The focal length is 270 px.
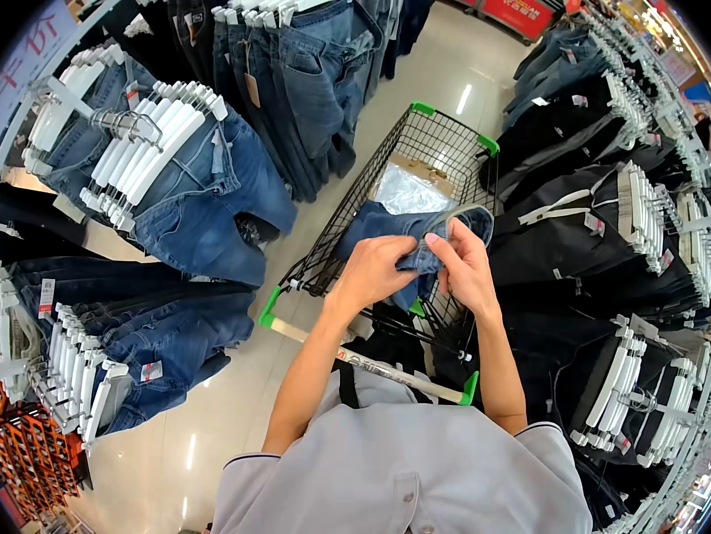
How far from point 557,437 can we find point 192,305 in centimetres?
88.7

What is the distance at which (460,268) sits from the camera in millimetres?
308

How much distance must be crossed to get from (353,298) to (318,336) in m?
0.075

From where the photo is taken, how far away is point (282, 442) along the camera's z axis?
32.7cm

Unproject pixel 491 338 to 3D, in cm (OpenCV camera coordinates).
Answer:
(19.0, 9.7, 33.6)

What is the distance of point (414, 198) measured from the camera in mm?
1067

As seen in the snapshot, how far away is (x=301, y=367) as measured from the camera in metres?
0.366

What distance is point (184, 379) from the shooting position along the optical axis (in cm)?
64.1

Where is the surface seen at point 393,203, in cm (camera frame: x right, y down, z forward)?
(15.2, -25.7, 108.1)

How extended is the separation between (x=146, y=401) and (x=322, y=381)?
57.6 cm

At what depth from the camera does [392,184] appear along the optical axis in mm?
1070

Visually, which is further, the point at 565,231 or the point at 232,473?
the point at 565,231

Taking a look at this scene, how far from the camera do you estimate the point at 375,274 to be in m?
0.352

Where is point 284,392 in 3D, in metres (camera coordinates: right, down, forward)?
(-0.107, 0.185, 0.366)

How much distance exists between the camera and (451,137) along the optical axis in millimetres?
923

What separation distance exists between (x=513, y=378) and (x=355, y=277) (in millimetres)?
291

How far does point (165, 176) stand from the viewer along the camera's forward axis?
42.6 centimetres

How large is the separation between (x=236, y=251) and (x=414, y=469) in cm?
87.7

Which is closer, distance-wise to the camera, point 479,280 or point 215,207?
point 479,280

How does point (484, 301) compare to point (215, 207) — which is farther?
point (215, 207)

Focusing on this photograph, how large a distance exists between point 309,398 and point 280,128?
2.949 ft
